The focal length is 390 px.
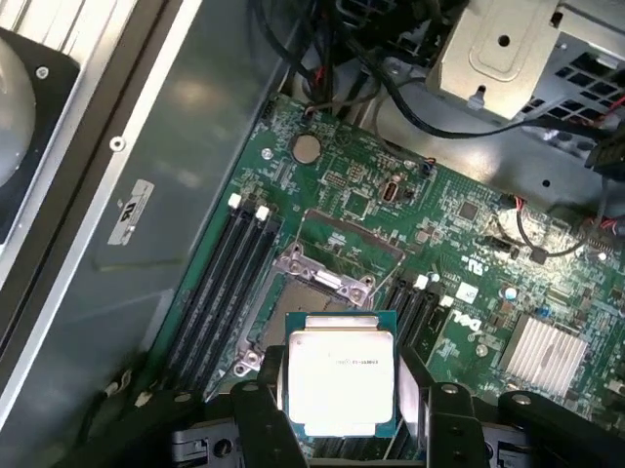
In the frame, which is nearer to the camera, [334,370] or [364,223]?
[334,370]

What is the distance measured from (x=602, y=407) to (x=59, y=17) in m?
0.50

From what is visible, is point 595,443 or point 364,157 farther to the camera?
point 364,157

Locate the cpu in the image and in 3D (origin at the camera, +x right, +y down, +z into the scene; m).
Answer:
(343, 374), at (0.011, 0.050, 0.141)

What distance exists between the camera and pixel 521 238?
0.851ft

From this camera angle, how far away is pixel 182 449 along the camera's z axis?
0.306 ft

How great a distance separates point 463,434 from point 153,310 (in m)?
0.22

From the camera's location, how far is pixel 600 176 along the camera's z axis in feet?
0.93

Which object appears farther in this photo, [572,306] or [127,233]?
[572,306]

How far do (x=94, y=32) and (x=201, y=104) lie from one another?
0.19m

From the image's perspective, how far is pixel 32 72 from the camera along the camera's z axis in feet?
0.96

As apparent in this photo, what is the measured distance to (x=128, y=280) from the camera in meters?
0.19

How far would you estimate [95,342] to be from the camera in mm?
186

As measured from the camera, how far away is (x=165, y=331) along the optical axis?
272 millimetres

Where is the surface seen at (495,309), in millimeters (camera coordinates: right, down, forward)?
(130, 50, 270)

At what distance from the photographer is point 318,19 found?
0.904 ft

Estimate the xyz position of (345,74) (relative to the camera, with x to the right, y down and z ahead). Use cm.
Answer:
(2.5, -12.6, 29.4)

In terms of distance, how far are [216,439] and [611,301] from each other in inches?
11.56
